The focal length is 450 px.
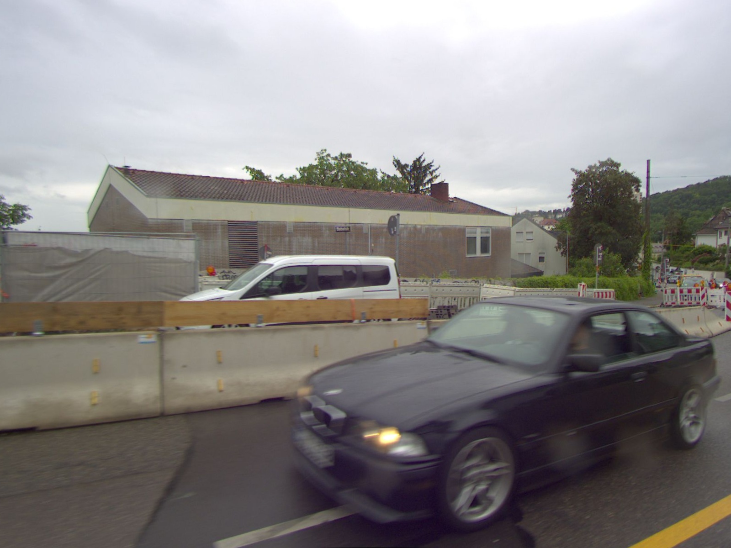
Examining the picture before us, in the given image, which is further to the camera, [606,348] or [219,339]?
[219,339]

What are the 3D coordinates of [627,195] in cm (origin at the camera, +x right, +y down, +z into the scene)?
(3129, -901, 5287)

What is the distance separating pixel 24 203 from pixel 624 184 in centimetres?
5637

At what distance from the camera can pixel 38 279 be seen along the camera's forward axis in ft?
29.7

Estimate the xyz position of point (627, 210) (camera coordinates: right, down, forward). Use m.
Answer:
(30.94, -7.23, 52.31)

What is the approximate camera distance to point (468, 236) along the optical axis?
33.7m

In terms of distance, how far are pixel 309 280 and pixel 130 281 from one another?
151 inches

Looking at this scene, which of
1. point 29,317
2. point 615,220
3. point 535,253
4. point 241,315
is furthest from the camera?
point 535,253

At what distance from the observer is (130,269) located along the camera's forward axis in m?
9.55

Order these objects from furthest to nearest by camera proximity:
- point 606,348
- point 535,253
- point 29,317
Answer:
1. point 535,253
2. point 29,317
3. point 606,348

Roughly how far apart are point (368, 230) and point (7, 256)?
1883cm

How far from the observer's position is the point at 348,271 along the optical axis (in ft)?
31.4

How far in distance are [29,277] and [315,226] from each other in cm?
1528

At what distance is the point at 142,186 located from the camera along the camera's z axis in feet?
62.6

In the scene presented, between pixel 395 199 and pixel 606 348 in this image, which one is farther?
pixel 395 199

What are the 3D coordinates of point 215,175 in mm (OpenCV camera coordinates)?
(-8387, -5322, 25485)

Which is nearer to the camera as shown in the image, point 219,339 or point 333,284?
point 219,339

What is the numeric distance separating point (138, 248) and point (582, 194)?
5720cm

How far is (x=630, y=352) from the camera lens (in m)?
3.52

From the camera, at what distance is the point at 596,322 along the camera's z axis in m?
5.44

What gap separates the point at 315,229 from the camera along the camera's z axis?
23524 millimetres

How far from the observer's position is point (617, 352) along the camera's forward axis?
351 cm

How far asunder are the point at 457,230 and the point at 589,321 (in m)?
26.7
